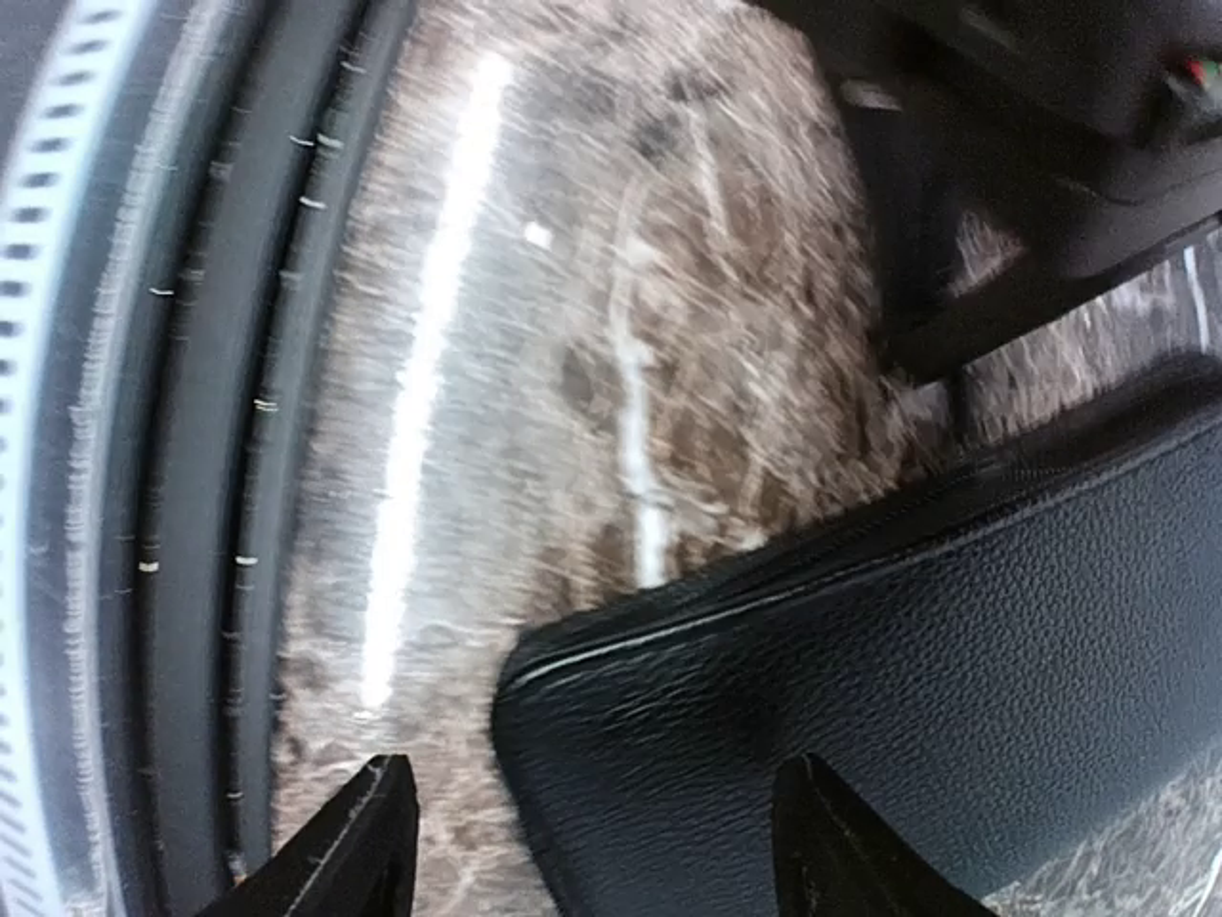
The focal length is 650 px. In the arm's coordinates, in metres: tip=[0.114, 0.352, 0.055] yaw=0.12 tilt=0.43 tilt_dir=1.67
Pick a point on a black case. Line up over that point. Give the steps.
Black case: at (990, 644)
Where the gripper would land: (595, 716)
Gap right in the image ≈ 0.084 m
Gap up in the image ≈ 0.012 m
Image right, in the arm's axes = (cos(yaw), sin(yaw)) = (cos(0.12), sin(0.12)) = (0.993, 0.120)
Image up, in the arm's axes = (-sin(yaw), cos(yaw)) = (-0.120, 0.993)
Move = gap right × image right + gap up × image up = 0.084 × (0.993, 0.120) + 0.012 × (-0.120, 0.993) = (0.082, 0.022) m
New position = tip + move = (0.114, 0.352) + (0.082, 0.022) = (0.196, 0.374) m
Distance to move = √(0.082² + 0.022²) = 0.085 m
Already lined up (within 0.02 m)? 0.085 ≥ 0.02, so no
